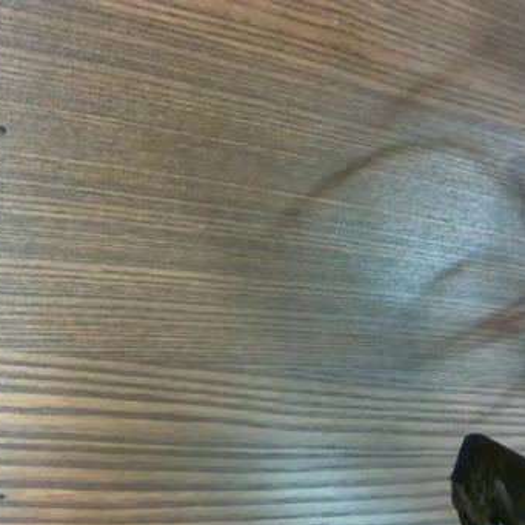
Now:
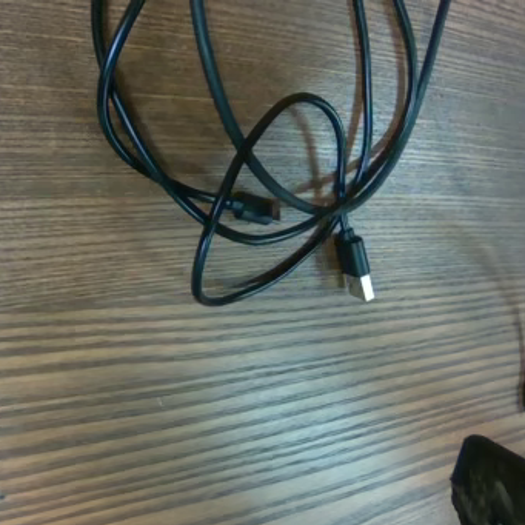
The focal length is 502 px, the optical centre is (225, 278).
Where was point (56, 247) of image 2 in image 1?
[186, 312]
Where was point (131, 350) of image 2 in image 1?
[230, 412]
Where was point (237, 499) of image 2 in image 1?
out of view
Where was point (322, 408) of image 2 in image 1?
[392, 498]
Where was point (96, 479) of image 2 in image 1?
out of view
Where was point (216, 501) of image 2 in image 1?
out of view
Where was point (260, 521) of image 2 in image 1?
out of view
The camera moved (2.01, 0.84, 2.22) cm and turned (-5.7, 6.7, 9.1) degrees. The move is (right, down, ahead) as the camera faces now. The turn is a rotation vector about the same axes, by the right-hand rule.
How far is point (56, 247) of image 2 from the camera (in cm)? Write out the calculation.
Same point in image 1: (186, 312)
Lens distortion: small
Without the rotation = (186, 312) rotated by (5.7, -6.7, -9.1) degrees = (129, 273)
Shift in x = 129 − 56 = 73 px
Pixels from centre = 129 − 225 = -96 px
Depth = (focal length × move right − pixels from centre × move ahead) / shift = (502 × 2.01 − (-96) × 2.22) / 73 = (1009.02 − (-213.12)) / 73 = 1222.14 / 73 = 16.7 cm
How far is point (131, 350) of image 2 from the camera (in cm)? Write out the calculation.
Same point in image 1: (230, 412)
Lens distortion: small
Without the rotation = (230, 412) rotated by (5.7, -6.7, -9.1) degrees = (189, 362)
Shift in x = 189 − 131 = 58 px
Pixels from centre = 189 − 225 = -36 px
Depth = (focal length × move right − pixels from centre × move ahead) / shift = (502 × 2.01 − (-36) × 2.22) / 58 = (1009.02 − (-79.92)) / 58 = 1088.94 / 58 = 18.8 cm
